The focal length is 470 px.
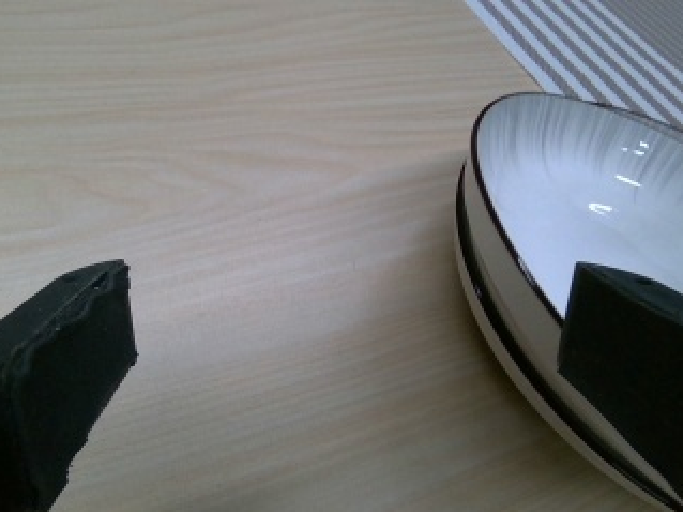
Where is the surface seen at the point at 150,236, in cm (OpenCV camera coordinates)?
(-7.3, -0.7, 17.2)

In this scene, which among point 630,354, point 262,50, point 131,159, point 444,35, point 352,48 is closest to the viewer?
point 630,354

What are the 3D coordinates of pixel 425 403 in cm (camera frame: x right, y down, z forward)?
(2.9, 5.2, 16.6)

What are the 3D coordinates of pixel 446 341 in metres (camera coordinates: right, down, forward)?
(0.040, 0.033, 0.182)

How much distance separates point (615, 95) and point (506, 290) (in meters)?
0.265

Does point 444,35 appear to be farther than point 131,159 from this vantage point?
Yes

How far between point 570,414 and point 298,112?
17.5 centimetres

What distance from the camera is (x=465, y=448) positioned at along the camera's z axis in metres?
0.161

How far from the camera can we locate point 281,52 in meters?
0.258

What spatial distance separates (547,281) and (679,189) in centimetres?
9.6

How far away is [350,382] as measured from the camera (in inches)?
6.39

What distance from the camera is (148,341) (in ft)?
0.493

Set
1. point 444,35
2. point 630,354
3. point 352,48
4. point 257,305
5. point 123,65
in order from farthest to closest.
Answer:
1. point 444,35
2. point 352,48
3. point 123,65
4. point 257,305
5. point 630,354

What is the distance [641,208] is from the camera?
23.8 centimetres

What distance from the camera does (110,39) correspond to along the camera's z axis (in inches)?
8.90

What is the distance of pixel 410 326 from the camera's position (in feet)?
0.595

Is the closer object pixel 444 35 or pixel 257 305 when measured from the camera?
pixel 257 305

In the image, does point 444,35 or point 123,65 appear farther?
point 444,35

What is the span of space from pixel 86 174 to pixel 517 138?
0.594 feet

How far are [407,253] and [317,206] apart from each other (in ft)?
0.143

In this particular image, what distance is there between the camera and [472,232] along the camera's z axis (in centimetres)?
14.8

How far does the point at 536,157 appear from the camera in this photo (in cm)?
22.0

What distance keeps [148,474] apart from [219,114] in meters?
0.157
